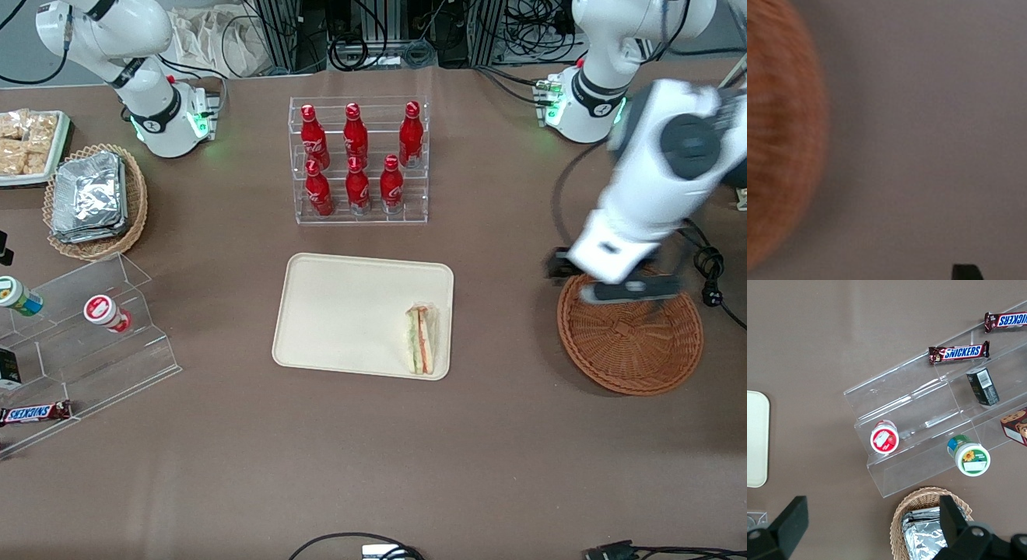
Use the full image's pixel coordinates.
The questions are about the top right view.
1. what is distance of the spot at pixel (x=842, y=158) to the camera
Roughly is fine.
About 44cm
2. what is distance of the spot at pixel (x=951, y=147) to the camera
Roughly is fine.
About 44cm
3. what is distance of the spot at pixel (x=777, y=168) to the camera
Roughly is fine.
About 41cm
